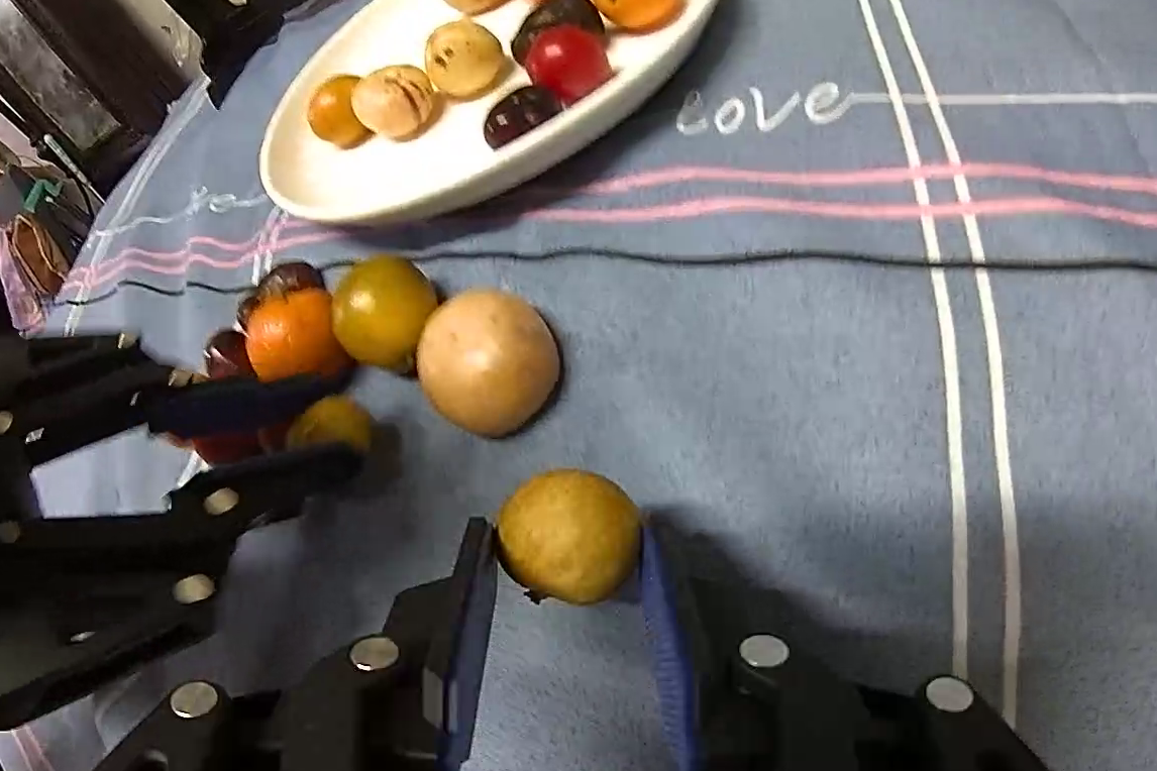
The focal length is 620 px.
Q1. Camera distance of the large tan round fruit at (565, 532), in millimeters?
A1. About 107 mm.

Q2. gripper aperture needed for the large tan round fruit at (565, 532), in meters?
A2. About 0.027 m.

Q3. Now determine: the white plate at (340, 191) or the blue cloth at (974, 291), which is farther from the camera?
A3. The white plate.

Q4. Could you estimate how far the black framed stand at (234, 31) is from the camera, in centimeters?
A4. About 49.6 cm.

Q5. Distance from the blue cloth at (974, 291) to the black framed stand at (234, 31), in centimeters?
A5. About 66.6 cm.

